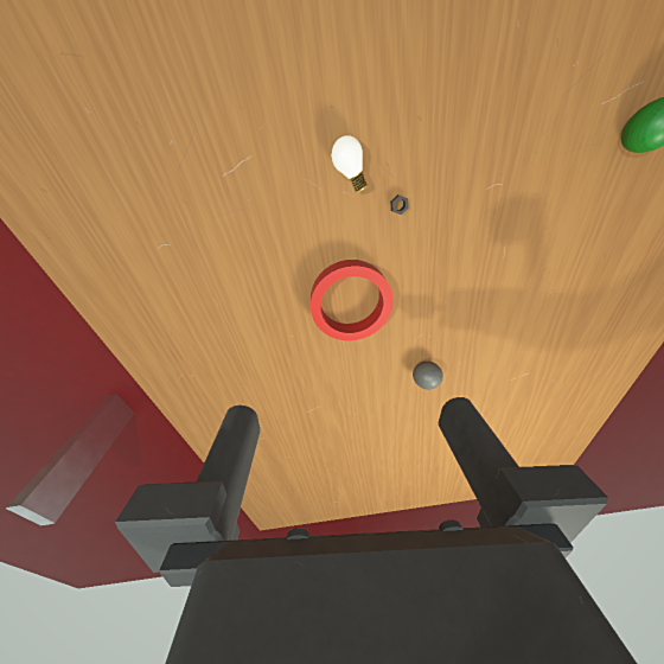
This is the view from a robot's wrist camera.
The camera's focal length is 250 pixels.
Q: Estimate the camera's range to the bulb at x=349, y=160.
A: 21.5 cm
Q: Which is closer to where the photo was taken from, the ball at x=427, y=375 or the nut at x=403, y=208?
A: The nut
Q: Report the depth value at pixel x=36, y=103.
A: 20.2 cm
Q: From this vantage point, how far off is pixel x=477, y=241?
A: 28.9 cm
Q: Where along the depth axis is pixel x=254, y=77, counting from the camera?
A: 20.3 cm
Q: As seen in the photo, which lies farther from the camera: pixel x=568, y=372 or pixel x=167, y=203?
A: Pixel x=568, y=372
